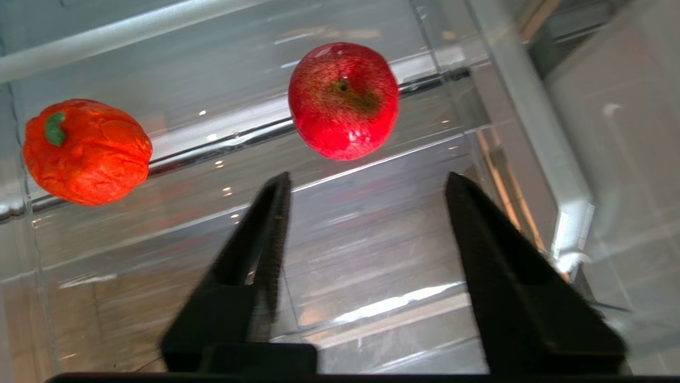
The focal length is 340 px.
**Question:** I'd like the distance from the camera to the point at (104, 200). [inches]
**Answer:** 10.3 inches.

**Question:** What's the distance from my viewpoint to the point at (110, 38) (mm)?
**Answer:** 277 millimeters.

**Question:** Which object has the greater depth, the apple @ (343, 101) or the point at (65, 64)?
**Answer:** The point at (65, 64).

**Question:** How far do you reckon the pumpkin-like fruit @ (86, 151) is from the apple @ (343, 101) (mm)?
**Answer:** 187 millimeters.

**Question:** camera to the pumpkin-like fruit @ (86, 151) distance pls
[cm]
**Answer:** 24.1 centimeters.

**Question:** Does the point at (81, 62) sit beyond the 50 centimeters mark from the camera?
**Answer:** No.

